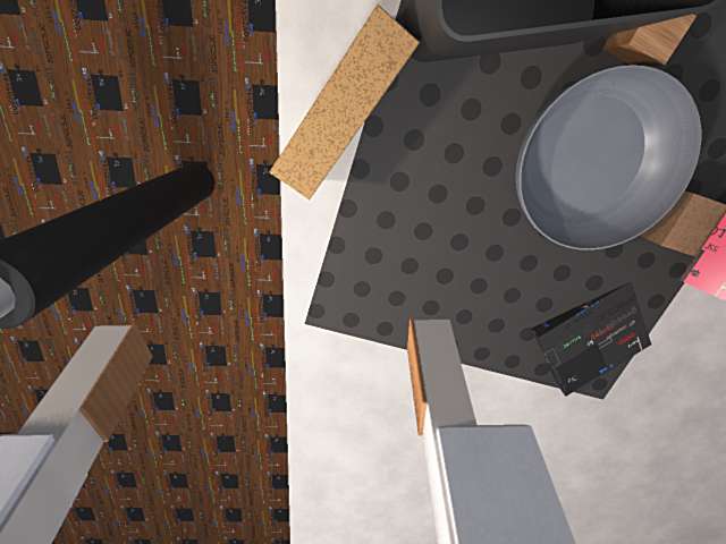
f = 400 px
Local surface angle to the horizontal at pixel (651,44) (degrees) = 0
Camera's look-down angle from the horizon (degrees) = 66
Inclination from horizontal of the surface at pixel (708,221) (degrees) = 0
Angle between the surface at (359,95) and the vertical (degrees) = 90
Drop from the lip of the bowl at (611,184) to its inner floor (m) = 0.040
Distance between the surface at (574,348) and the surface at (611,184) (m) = 0.198
